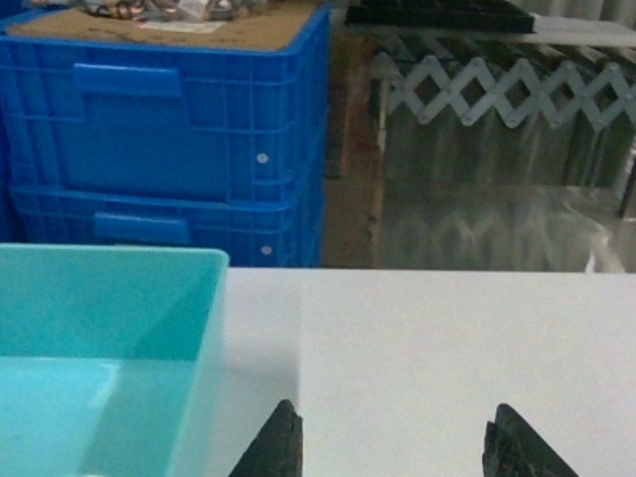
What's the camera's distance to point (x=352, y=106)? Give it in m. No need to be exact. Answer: 1.13 m
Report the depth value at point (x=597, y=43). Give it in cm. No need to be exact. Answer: 166 cm
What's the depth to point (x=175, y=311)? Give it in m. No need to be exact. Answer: 0.49 m
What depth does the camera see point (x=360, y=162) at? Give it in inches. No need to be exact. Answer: 46 in
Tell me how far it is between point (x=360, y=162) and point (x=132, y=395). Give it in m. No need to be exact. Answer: 0.78 m
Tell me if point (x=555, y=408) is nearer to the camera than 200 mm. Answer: no
